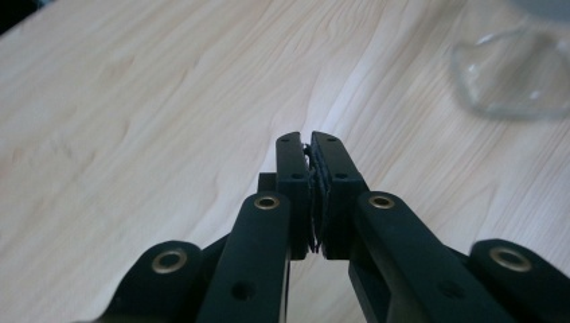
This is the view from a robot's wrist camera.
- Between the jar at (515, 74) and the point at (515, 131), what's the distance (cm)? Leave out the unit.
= 4.4
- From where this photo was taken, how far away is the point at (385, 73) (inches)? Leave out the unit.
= 8.1
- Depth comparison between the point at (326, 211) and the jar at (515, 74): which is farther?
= jar at (515, 74)
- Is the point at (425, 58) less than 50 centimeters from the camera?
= yes
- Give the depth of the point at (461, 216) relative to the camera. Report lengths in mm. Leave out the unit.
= 155
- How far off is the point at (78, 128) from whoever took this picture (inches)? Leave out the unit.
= 9.3
